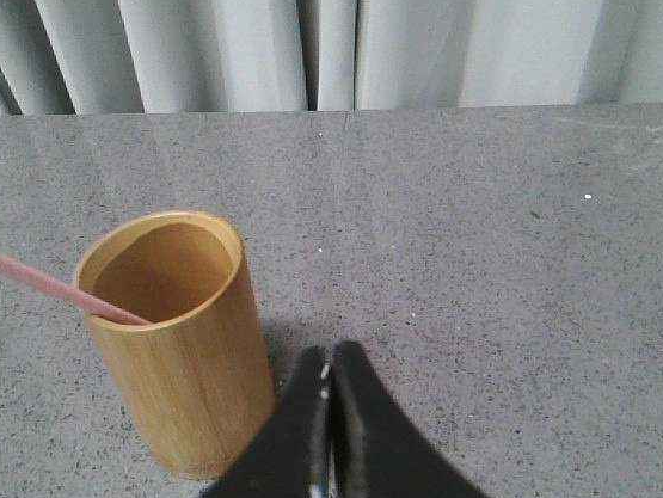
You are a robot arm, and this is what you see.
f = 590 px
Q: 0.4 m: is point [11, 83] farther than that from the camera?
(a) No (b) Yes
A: b
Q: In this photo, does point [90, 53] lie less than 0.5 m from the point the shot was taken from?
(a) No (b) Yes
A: a
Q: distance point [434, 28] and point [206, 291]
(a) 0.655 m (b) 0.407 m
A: b
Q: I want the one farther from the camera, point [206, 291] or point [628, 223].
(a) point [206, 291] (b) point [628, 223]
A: b
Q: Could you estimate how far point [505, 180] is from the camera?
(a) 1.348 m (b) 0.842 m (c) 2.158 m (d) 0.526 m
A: d
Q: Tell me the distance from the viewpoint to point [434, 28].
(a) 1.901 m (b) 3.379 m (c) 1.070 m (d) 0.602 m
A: d
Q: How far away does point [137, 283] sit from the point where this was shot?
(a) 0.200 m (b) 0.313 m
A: b
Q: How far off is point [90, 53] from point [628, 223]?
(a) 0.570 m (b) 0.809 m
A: a
